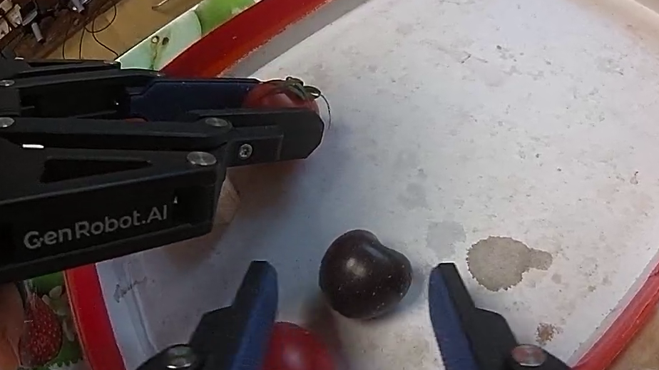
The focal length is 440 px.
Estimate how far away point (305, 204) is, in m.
0.171
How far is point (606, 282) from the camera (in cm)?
12.5
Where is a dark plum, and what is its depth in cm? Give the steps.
Location: (365, 274)
Edge pixels: (325, 252), (399, 304)
Size in pixels = sqrt((399 - 325)^2 + (304 - 252)^2) = 90 px
Real size: about 2.8 cm
Distance = focal length * real size / size in pixels = 440 * 2.8 / 90 = 13.7 cm
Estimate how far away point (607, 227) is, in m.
0.135
